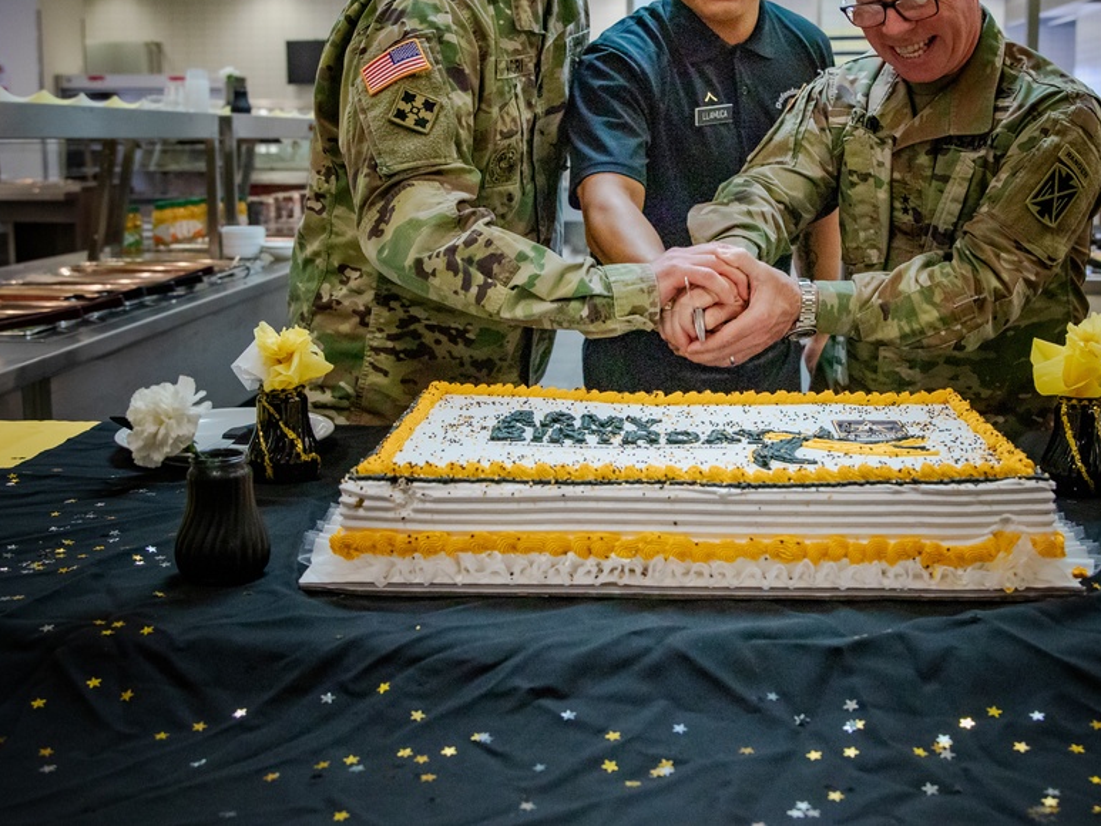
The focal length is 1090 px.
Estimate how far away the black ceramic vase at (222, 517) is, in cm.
125.5
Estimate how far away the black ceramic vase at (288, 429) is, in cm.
161.6
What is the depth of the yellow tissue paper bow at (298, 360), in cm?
155.2
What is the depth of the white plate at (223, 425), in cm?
189.7
